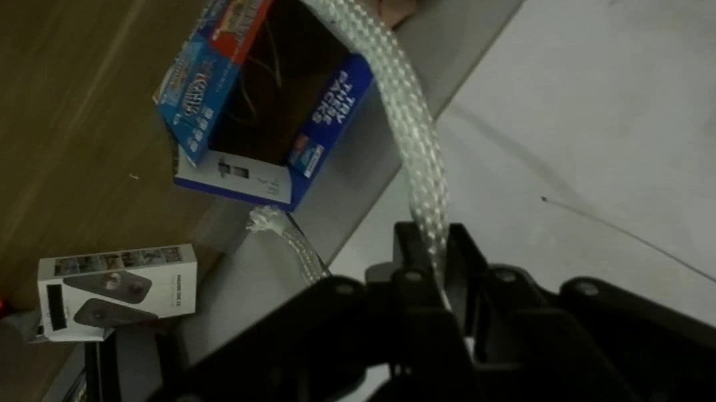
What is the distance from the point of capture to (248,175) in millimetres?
622

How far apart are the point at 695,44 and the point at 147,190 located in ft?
2.443

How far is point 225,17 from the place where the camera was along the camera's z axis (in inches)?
22.79

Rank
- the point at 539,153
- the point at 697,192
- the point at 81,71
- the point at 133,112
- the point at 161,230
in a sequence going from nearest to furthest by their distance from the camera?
the point at 697,192 → the point at 539,153 → the point at 81,71 → the point at 133,112 → the point at 161,230

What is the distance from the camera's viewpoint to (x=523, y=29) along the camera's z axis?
62.6 centimetres

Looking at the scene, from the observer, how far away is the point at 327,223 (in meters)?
0.760

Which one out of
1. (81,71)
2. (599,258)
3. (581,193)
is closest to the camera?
(599,258)

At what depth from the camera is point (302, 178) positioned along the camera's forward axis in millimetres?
650

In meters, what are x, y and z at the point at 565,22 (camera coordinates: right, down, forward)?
(0.246, -0.213, 0.583)

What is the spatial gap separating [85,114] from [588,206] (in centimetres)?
65.9

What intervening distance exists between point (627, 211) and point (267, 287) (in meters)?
0.543

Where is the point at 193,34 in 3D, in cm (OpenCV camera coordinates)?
(-22.8, -23.0, 66.5)

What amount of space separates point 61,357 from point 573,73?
3.029ft

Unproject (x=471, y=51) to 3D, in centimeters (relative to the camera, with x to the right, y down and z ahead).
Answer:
(15.6, -20.8, 67.8)

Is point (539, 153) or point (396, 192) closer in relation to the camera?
point (539, 153)

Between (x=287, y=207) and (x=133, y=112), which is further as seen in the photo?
(x=133, y=112)

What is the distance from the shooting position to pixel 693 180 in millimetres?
425

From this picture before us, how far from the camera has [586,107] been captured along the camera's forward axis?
522mm

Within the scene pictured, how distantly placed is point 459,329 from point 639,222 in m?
0.413

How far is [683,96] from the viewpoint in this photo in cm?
45.7

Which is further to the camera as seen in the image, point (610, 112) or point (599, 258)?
point (610, 112)

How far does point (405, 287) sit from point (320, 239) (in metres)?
0.640

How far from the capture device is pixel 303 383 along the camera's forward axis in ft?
0.351
